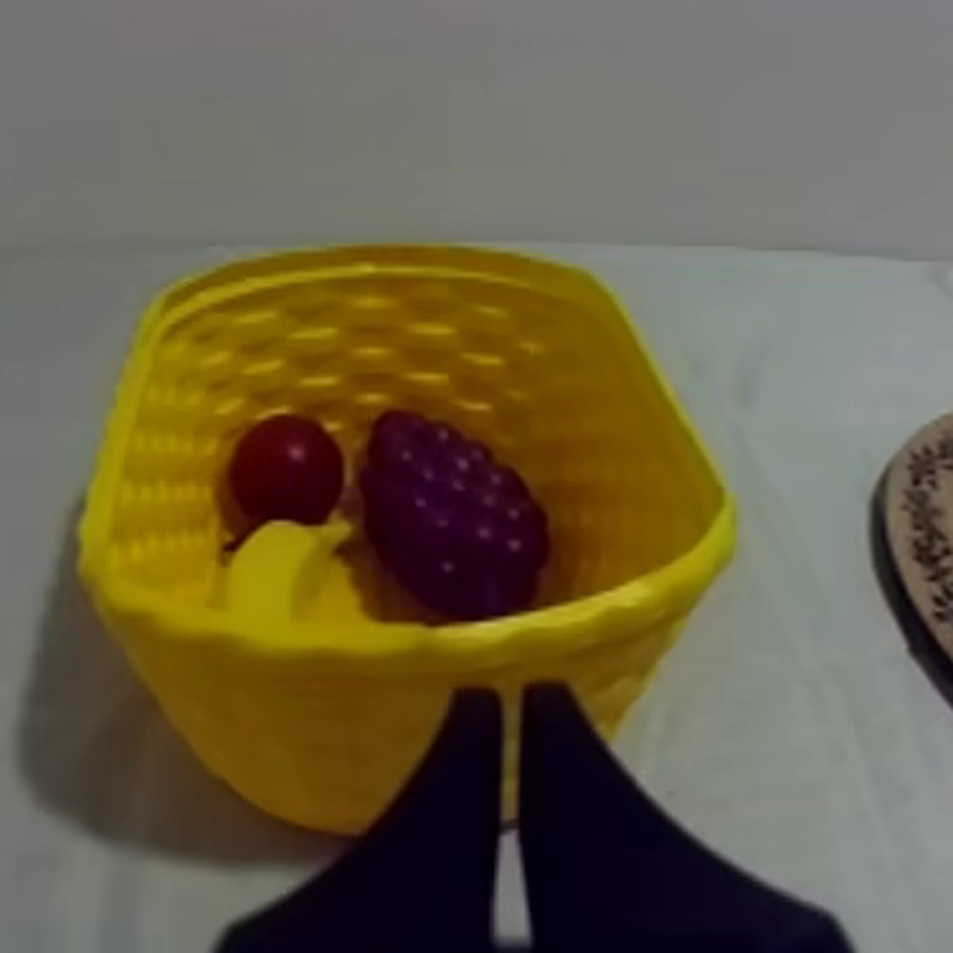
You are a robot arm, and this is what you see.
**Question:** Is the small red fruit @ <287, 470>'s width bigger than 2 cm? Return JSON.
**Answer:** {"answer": true}

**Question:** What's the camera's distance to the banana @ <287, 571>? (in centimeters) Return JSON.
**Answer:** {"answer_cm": 37.0}

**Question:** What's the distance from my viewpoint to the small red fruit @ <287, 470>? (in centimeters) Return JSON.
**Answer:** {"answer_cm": 39.6}

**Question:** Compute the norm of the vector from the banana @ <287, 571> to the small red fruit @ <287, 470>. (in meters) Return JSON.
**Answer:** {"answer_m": 0.047}

